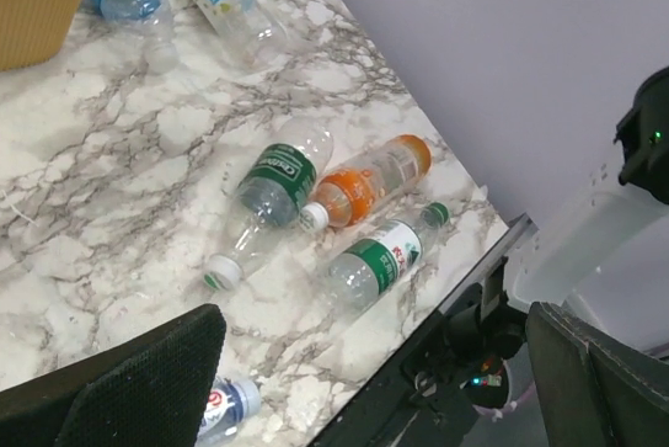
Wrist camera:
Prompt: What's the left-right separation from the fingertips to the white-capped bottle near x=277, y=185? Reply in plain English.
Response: It comes to 11.0cm left.

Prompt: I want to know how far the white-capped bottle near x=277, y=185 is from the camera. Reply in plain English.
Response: Roughly 52.4cm from the viewpoint.

